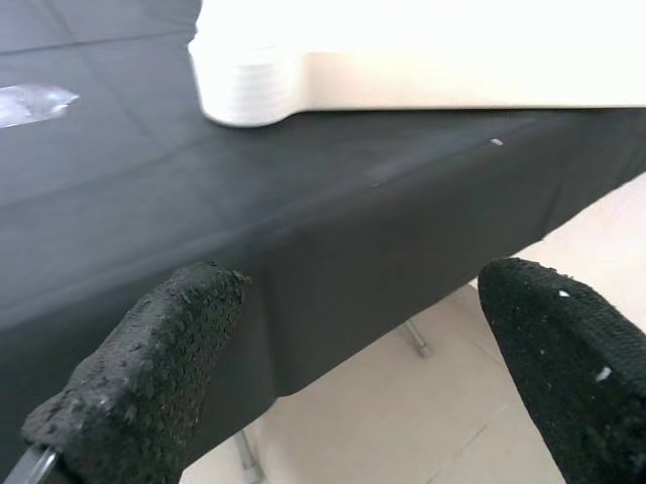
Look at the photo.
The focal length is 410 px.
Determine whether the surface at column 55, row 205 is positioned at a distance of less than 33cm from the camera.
Yes.
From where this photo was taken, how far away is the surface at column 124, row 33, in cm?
30.5
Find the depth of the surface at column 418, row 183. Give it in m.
0.199
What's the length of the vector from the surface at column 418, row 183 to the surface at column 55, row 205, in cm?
15.6
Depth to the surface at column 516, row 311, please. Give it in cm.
8.4
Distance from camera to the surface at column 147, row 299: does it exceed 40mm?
Yes.
